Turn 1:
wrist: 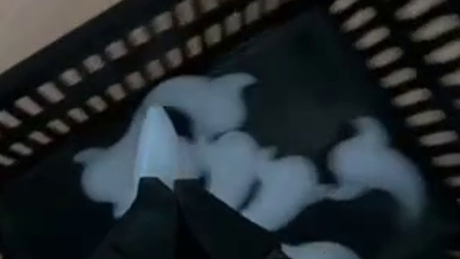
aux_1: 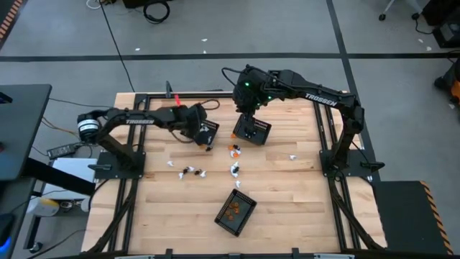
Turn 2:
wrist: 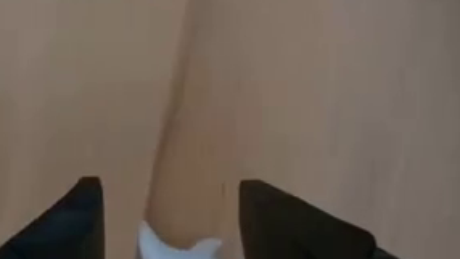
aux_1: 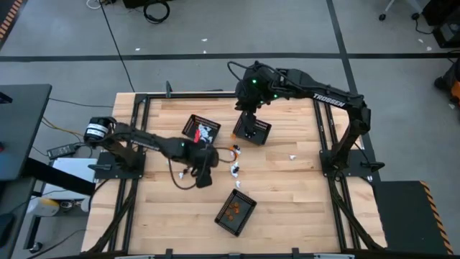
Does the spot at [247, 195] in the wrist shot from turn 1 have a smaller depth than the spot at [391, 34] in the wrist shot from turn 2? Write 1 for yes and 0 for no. 1
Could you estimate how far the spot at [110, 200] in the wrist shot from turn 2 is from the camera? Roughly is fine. approx. 17 cm
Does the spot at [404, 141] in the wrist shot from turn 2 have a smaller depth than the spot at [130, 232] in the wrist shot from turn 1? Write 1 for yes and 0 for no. 0
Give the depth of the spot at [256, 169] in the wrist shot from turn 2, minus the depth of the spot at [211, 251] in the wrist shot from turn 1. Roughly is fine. 10 cm
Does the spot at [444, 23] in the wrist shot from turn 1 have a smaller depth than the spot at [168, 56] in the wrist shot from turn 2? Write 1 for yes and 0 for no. 1
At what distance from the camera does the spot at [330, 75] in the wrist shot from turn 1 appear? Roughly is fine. approx. 17 cm
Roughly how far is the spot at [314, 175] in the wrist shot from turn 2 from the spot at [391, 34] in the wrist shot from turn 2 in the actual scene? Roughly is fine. approx. 5 cm
